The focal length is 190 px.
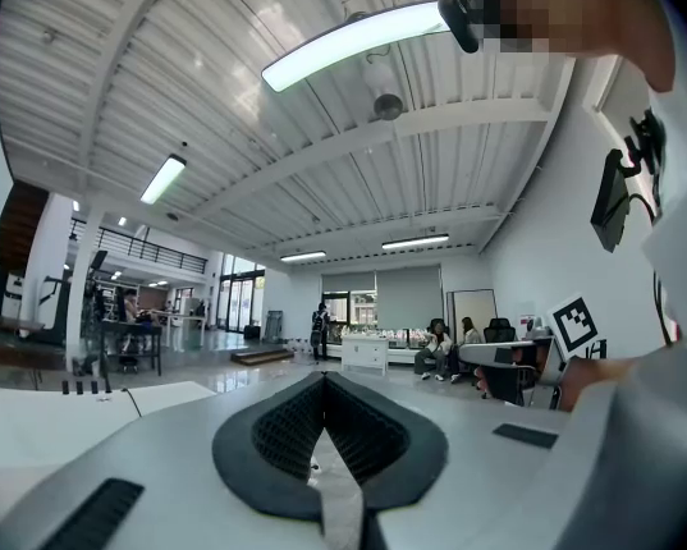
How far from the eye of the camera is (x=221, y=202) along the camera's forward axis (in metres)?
2.37

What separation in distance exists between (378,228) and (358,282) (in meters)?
2.54

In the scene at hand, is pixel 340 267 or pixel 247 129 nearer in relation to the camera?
pixel 247 129

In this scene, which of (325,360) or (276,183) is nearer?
(276,183)

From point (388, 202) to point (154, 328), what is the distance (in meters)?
4.31

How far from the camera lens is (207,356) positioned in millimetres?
3528

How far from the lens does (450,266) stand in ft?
15.41

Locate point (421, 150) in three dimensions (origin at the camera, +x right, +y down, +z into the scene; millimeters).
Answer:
(876, -1357, 1861)

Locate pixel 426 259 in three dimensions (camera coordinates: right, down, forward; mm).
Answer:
(2196, -423, 4952)

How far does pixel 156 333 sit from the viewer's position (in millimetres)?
2271

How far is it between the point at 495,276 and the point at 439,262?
1.43m

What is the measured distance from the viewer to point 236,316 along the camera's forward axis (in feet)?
19.03

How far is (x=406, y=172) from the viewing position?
6.723 ft

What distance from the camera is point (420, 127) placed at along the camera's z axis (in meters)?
1.40

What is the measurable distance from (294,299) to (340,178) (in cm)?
463.8

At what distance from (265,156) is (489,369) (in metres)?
2.45

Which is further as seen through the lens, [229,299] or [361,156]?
[229,299]

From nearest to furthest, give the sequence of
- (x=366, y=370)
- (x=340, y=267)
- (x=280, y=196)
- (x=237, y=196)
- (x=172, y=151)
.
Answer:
1. (x=172, y=151)
2. (x=237, y=196)
3. (x=280, y=196)
4. (x=366, y=370)
5. (x=340, y=267)

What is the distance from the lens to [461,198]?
270.0cm

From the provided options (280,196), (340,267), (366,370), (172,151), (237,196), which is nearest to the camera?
(172,151)

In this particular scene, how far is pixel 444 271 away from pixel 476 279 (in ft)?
2.67

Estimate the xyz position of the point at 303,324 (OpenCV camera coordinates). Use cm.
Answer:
(-123.3, 155.9, 586.5)

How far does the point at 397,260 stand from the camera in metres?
5.25
